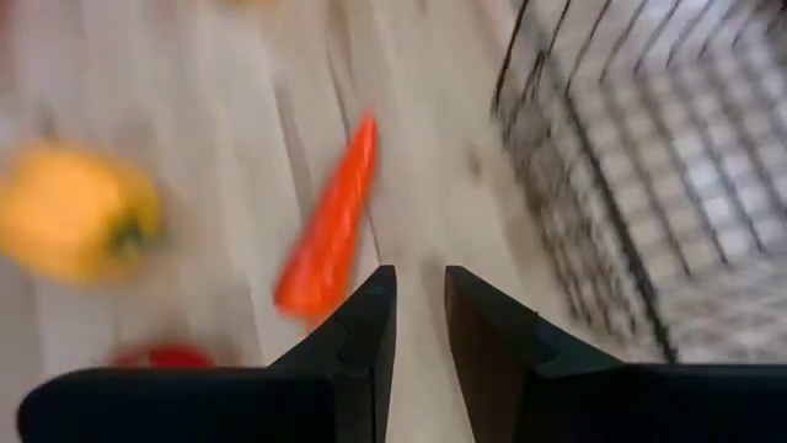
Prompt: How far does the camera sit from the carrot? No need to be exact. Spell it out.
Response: Twenty-four centimetres

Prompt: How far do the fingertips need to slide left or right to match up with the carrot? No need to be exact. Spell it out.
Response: Five centimetres left

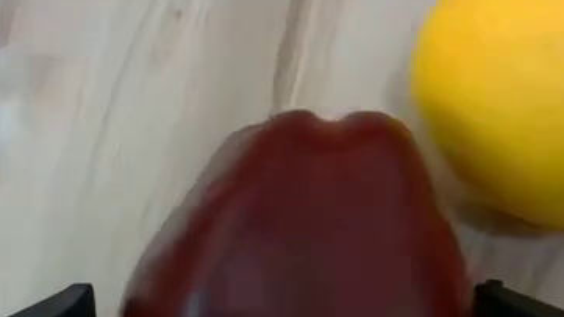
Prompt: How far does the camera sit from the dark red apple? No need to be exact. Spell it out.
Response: Nine centimetres

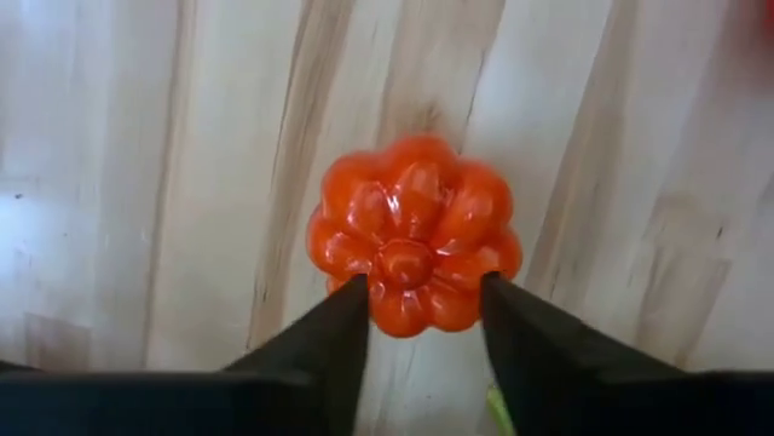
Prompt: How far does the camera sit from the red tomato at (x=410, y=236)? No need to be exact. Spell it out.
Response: Thirteen centimetres

